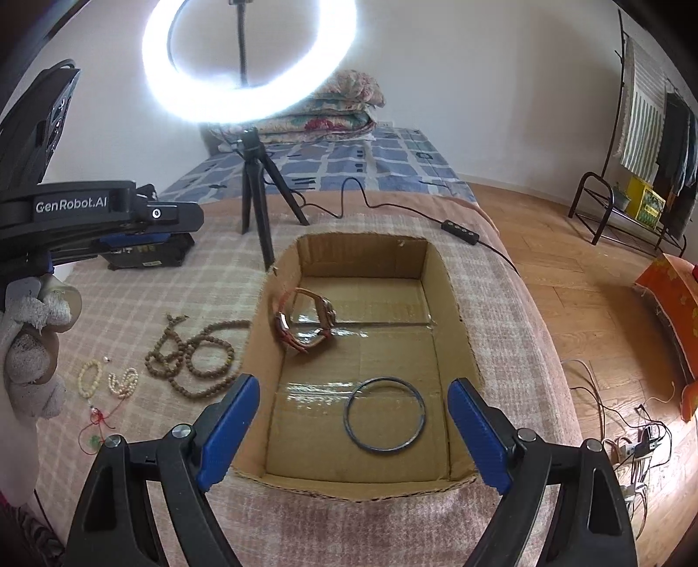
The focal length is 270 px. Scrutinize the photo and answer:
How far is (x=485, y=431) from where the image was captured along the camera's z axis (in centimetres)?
7.5

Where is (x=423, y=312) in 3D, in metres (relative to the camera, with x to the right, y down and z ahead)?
(0.081, 0.010, 0.295)

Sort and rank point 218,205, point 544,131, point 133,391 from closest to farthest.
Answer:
point 133,391, point 218,205, point 544,131

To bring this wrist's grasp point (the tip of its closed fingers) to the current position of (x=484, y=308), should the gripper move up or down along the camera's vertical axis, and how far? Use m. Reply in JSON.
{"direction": "up", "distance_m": 0.030}

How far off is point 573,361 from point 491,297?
23.48 inches

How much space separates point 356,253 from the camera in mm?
321

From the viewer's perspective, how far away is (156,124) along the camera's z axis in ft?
1.964

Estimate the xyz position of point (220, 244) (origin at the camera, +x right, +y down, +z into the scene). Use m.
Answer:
(-0.226, -0.102, 0.417)

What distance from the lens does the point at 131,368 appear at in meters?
0.241

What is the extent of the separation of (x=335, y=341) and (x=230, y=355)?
11.3cm

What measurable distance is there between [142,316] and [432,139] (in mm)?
1642

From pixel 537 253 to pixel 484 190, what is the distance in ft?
2.112

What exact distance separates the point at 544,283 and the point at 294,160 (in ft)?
3.302

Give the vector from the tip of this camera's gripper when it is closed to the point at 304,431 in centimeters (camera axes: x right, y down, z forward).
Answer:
(-4.0, 7.2, 7.7)

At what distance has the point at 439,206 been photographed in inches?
19.63

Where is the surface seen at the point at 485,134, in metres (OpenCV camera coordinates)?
(0.815, -1.027, 1.241)

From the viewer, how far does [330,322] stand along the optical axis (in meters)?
0.266

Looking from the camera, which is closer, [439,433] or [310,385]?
[439,433]

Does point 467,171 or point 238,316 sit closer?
point 238,316

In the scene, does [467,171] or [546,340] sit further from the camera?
[467,171]

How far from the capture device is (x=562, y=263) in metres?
0.926

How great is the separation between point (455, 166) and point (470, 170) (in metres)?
0.105

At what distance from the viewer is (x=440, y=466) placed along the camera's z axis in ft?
0.595

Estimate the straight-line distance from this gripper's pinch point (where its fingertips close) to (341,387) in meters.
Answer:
0.116

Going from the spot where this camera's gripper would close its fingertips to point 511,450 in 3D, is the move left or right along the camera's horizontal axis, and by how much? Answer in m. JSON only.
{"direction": "right", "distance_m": 0.048}

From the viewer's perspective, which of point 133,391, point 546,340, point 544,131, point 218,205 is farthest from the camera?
point 544,131

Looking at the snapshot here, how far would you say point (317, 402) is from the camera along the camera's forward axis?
0.226 metres
